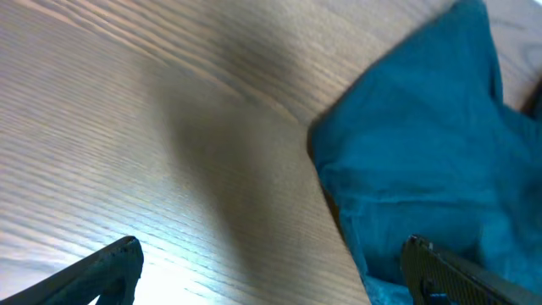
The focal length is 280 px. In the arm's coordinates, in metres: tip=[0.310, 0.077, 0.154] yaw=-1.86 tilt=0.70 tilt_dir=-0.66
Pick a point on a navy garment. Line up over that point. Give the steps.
Navy garment: at (428, 152)
Going straight down, the gripper lands at: (219, 221)
Gap right in the image ≈ 0.221 m
Gap up in the image ≈ 0.074 m
Image right, in the arm's axes = (cos(yaw), sin(yaw)) = (cos(-1.86), sin(-1.86)) = (-0.285, -0.958)
Image up, in the arm's axes = (-sin(yaw), cos(yaw)) = (0.958, -0.285)
Move = gap right × image right + gap up × image up = 0.221 × (-0.285, -0.958) + 0.074 × (0.958, -0.285) = (0.008, -0.233) m
Target = tip + move = (0.310, 0.077) + (0.008, -0.233) = (0.318, -0.156) m
Length of the move = √(0.008² + (-0.233)²) = 0.233 m
Lined up already (within 0.02 m)? 0.233 ≥ 0.02, so no
